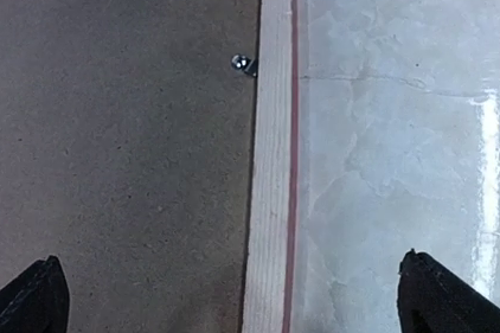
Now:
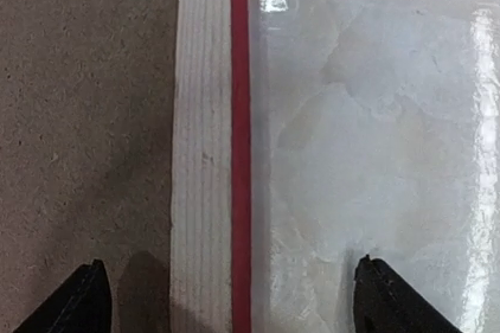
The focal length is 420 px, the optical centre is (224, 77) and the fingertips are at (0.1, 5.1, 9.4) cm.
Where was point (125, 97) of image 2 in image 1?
[214, 172]
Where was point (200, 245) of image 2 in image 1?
[267, 265]
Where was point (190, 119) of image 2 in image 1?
[263, 189]
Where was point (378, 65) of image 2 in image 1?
[381, 160]
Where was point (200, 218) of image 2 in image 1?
[267, 250]
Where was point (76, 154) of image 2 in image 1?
[176, 207]
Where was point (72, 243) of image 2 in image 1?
[170, 267]
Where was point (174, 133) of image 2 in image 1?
[252, 198]
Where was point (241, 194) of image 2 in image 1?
[291, 237]
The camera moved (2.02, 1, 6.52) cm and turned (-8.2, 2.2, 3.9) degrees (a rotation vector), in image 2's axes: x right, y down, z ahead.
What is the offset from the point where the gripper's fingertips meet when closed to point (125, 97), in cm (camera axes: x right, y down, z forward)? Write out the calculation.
Match in image 1: (214, 172)
Lens distortion: small
With the camera's turn undone = (214, 172) rotated by (8.2, -2.2, -3.9) degrees = (203, 112)
Parallax in x = 203 - 125 = 78 px
Pixels from centre = 203 - 224 = -21 px
Depth = (focal length × move right - pixels from centre × move ahead) / parallax = (420 × 2.02 - (-21) × 6.52) / 78 = (848.4 - (-136.92)) / 78 = 985.32 / 78 = 12.6 cm
Right of the camera = (x - centre x) × depth / focal length = (125 - 224) × 12.6 / 420 = -3.0 cm
Down from the camera = (y - centre y) × depth / focal length = (97 - 77) × 12.6 / 420 = 0.6 cm
From the fingertips = (right, down, depth) - fingertips = (-3.0, 0.6, 12.6) - (0.1, 5.1, 9.4) = (-3.1, -4.5, 3.2) cm
Between the fingers? no
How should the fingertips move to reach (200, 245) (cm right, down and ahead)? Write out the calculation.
Match in image 1: (267, 265)
Lens distortion: too large to triangulate
Depth by eye ≈ 9.5 cm
Right of the camera ≈ -0.6 cm
Down from the camera ≈ 4.0 cm
From the fingertips = (right, down, depth) - fingertips = (-0.6, 4.0, 9.5) - (0.1, 5.1, 9.4) = (-0.7, -1.1, 0.1) cm
Between the fingers? maybe
